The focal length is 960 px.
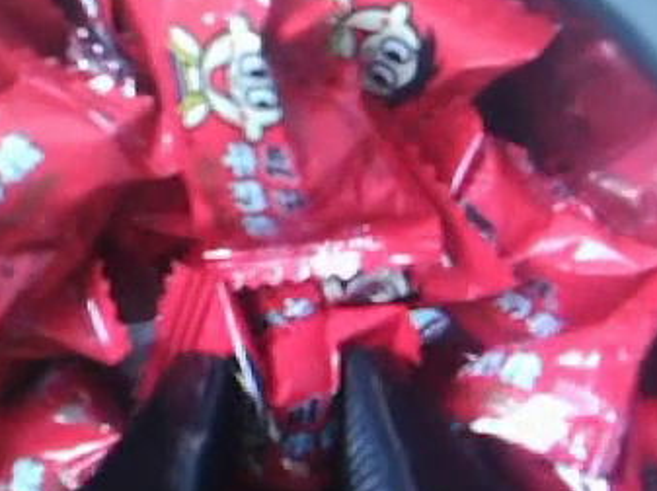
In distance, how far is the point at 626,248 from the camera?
121mm

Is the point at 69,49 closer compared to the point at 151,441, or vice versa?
the point at 151,441

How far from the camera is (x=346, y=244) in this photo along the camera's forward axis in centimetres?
10.3

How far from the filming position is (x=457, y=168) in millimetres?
113

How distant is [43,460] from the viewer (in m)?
0.118

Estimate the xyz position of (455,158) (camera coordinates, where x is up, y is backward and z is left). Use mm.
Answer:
(10, -114, -15)

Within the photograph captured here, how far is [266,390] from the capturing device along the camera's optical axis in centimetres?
10.5

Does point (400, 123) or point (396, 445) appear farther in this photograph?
point (400, 123)

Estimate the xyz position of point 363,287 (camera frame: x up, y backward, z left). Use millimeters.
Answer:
(-5, -105, -4)

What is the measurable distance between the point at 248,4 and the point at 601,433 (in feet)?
0.202

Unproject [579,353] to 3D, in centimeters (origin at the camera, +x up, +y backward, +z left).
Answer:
(-1.2, -11.6, -2.9)

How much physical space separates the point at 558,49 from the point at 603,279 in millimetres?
29

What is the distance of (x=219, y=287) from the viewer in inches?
4.06

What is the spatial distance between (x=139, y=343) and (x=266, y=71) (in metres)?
0.042

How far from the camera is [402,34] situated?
11.1 centimetres

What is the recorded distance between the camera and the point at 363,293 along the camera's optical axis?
10.6 cm

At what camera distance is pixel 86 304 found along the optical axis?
11.8 cm

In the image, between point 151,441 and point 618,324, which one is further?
point 618,324

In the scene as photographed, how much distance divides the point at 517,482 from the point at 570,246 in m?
0.029

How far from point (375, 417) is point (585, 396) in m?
0.029
